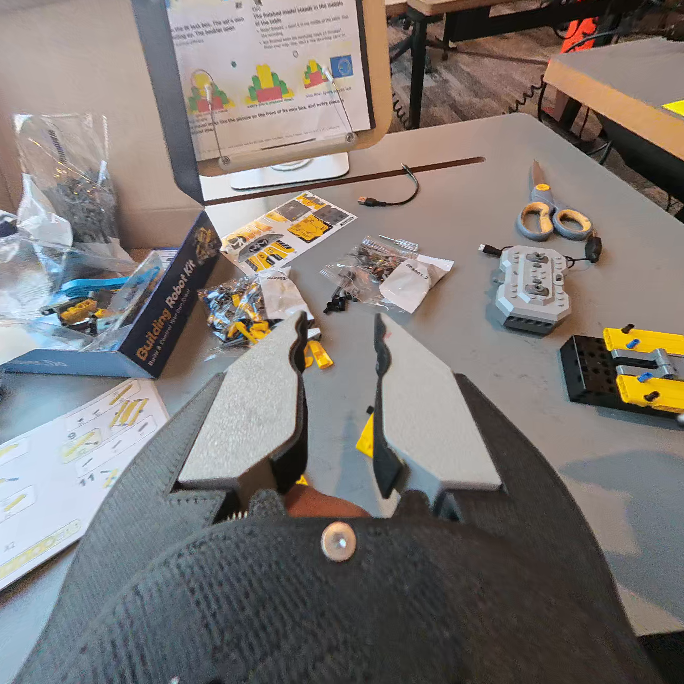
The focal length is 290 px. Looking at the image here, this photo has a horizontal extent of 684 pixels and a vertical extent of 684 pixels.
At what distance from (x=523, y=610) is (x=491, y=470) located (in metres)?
0.03

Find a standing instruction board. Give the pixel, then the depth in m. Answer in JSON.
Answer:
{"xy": [274, 74], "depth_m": 0.405}

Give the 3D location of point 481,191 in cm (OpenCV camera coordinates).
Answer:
(21.9, -23.7, 45.2)

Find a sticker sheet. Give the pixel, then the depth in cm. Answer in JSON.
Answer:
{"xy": [288, 233], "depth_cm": 43.7}

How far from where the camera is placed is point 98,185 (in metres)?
0.37

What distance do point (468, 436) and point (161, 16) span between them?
1.634 feet

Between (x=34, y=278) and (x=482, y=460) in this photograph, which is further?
(x=34, y=278)

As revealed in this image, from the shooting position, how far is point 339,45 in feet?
1.32

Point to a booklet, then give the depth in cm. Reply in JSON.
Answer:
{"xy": [74, 462], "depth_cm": 26.0}

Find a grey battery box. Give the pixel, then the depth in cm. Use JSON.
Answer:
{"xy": [533, 285], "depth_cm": 28.2}

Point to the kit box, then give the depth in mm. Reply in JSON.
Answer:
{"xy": [166, 307], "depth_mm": 317}

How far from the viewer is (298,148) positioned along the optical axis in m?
0.43

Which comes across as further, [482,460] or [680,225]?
[680,225]

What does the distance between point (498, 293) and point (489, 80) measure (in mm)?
3391

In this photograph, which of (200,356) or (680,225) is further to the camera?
(680,225)

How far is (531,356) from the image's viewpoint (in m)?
0.28

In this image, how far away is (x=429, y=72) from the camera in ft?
9.27

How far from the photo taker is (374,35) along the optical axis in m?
0.41

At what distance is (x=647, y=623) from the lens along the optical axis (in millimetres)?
173

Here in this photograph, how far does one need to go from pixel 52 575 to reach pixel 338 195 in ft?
1.80

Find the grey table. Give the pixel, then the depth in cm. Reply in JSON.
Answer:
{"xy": [549, 435], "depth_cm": 23.9}

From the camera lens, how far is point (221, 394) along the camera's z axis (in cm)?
8.5

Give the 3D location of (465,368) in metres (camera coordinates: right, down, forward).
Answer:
(0.121, 0.026, 0.281)
